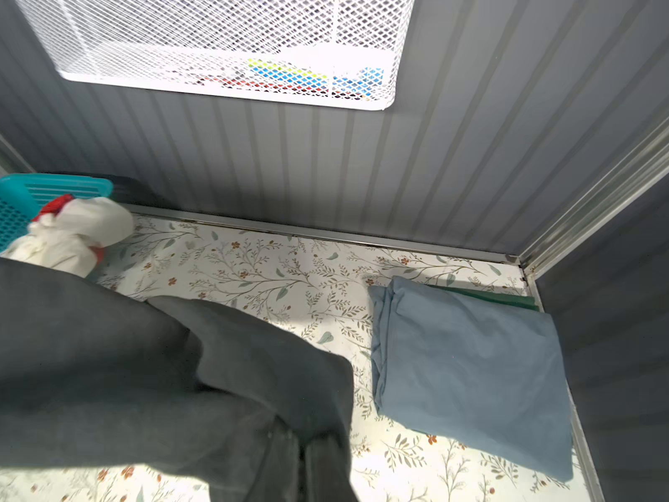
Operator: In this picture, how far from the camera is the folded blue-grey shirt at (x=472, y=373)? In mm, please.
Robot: Depth: 447 millimeters.
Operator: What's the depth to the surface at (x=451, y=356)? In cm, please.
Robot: The surface at (x=451, y=356) sits about 45.8 centimeters away.
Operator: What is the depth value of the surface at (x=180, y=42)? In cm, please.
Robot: The surface at (x=180, y=42) sits about 29.7 centimeters away.
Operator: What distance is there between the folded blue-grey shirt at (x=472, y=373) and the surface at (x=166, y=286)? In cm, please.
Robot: 56.1 centimeters or so.
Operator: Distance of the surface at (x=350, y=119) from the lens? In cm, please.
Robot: The depth is 45.3 centimeters.
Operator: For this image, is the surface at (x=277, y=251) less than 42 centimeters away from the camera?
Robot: No.
